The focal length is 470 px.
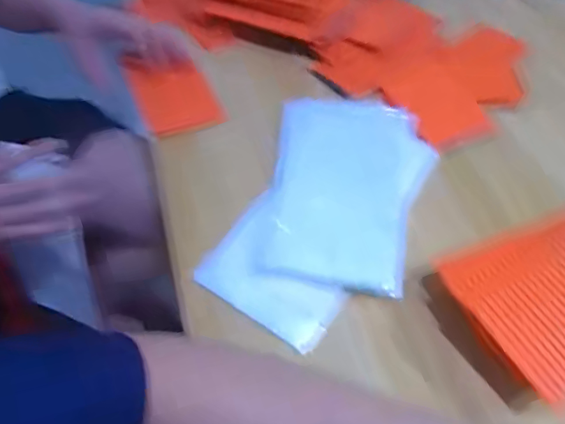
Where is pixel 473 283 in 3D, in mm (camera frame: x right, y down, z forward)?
(167, 63, 414)

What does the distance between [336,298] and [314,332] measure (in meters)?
0.039

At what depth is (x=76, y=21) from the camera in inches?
26.71

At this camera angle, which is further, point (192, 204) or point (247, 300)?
point (192, 204)

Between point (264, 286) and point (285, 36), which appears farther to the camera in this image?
point (285, 36)

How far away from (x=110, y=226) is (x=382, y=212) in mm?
424

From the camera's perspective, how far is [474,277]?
418mm

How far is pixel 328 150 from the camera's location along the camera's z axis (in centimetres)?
52.9

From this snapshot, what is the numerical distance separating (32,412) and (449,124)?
0.560 meters

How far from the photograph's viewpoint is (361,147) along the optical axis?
526 millimetres

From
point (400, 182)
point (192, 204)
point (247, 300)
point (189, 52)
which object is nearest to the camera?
point (247, 300)

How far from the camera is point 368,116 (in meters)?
0.548

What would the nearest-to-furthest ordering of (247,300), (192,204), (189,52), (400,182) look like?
(247,300), (400,182), (189,52), (192,204)

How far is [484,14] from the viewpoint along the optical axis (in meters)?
1.055

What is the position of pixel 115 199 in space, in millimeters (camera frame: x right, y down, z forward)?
(-242, -18, 687)

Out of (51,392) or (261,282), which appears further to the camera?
(261,282)

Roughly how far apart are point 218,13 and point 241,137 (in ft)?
0.643

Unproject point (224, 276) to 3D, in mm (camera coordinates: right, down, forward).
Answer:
(-54, 60, 447)

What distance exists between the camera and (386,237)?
479 millimetres

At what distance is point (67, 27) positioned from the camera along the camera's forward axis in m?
0.692

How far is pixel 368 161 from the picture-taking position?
0.521 m

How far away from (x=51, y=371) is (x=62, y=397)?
0.016 m

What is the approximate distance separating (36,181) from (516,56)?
0.685 meters
